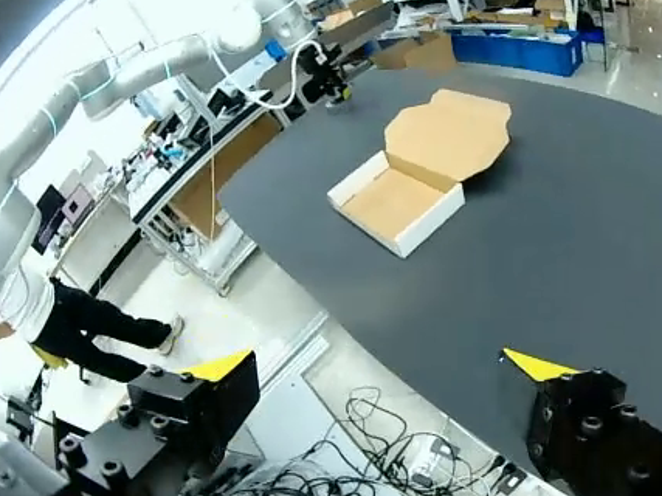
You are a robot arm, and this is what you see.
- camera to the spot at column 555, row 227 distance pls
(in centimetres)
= 37.3
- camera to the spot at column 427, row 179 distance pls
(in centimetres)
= 53.4
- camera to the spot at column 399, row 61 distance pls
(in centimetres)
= 211.9
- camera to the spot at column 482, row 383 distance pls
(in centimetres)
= 31.2
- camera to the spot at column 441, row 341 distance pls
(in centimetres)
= 36.8
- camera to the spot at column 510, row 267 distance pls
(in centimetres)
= 37.7
